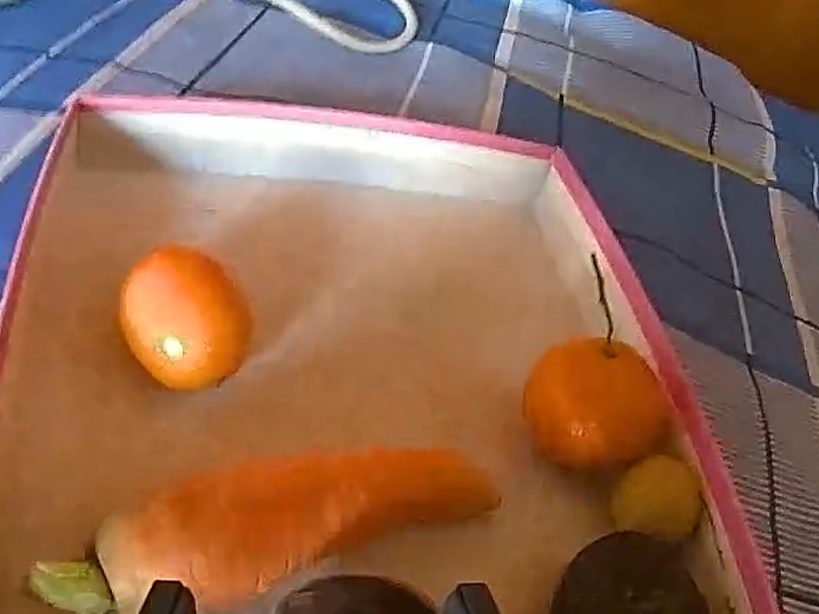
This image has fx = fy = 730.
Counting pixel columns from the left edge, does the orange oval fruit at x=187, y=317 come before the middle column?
yes
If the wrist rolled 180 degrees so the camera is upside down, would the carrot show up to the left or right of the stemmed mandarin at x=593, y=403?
right
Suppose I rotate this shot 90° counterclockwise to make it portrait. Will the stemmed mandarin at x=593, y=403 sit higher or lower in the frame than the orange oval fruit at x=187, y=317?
higher
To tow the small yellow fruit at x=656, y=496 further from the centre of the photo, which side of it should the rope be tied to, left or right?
right
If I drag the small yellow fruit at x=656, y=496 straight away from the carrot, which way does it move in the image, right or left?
right
